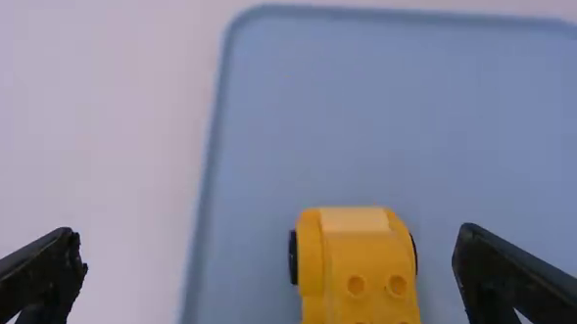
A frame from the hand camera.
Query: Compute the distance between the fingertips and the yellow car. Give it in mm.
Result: Distance is 77 mm.
